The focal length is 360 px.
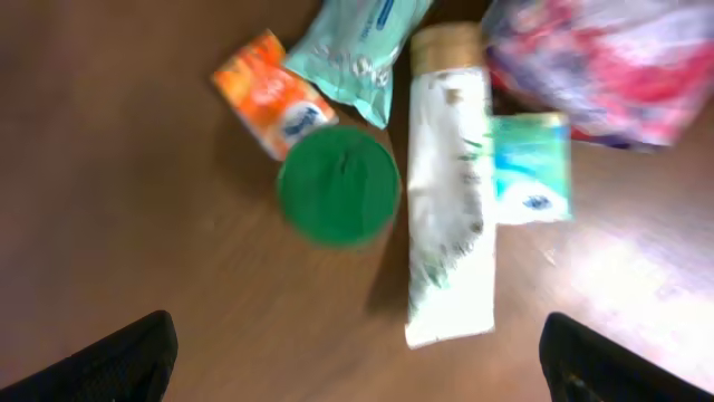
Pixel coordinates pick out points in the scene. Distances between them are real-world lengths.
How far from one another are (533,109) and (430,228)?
11.3cm

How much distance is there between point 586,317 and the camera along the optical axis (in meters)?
0.286

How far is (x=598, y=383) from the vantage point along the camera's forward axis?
0.239ft

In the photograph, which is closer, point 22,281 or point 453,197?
point 453,197

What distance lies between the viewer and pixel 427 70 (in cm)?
24.0

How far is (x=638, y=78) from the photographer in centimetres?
22.4

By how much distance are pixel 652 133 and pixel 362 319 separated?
0.791 ft

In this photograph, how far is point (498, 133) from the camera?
25.6cm

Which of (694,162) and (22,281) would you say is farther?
(22,281)

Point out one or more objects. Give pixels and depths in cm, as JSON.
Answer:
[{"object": "teal pouch", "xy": [357, 56], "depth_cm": 24.6}, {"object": "green-lidded jar", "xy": [337, 184], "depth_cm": 20.2}, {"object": "white tube", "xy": [449, 190], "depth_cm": 26.1}, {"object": "orange packet", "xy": [270, 106], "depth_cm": 26.3}, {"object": "small blue-and-white sachet", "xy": [534, 168], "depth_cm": 25.5}, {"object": "red-and-white bag", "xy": [602, 60], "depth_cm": 22.3}]

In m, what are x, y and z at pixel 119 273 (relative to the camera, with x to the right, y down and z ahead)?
(-0.197, 0.061, 0.302)

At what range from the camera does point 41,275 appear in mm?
305

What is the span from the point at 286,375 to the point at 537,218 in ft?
0.771

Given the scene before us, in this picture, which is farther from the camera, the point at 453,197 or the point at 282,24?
the point at 282,24

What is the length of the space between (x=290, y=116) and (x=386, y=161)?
0.326 ft

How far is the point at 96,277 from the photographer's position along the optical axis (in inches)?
11.92

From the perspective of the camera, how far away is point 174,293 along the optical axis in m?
0.300

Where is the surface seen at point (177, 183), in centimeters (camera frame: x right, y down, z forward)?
(-14.5, -1.4, 29.7)
